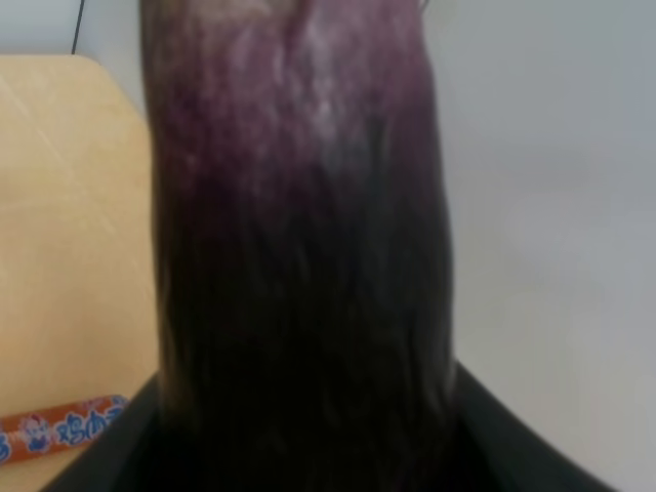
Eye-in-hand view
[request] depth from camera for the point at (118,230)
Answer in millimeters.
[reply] around 554 millimeters
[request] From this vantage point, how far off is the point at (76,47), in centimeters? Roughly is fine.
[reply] around 73 centimeters
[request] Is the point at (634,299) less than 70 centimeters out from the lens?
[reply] yes
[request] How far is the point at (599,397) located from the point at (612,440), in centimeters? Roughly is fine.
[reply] around 3 centimeters
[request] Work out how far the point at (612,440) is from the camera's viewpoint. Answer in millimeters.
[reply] around 408 millimeters
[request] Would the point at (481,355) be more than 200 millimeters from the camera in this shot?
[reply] yes
